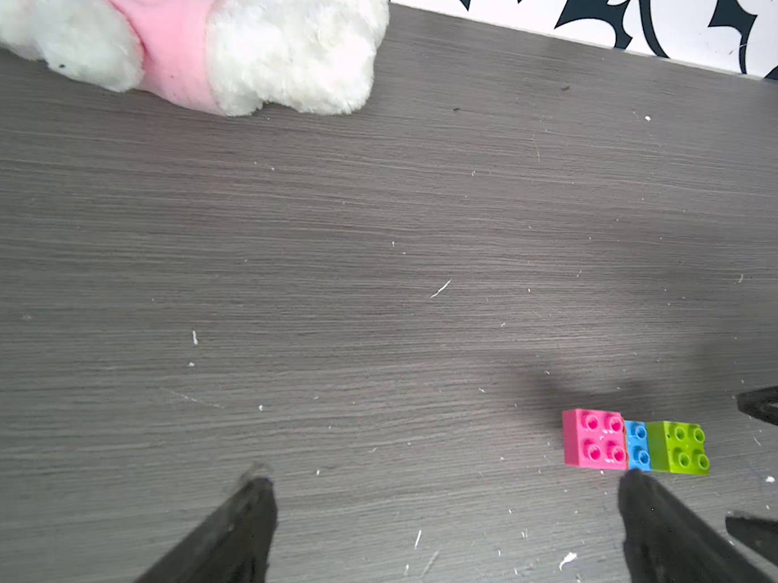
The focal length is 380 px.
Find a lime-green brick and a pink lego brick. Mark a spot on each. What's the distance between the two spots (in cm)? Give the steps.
Lime-green brick: at (675, 440), depth ≈ 26.4 cm
Pink lego brick: at (593, 431), depth ≈ 25.1 cm
Difference in the image plane ≈ 6.4 cm
Depth difference = 26.4 - 25.1 = 1.3 cm
Total distance = √(difference in the image plane² + depth difference²) = √(6.4² + 1.3²) = 6.5 cm
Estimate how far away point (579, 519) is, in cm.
28.8
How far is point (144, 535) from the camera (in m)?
0.226
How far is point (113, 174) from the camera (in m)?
0.297
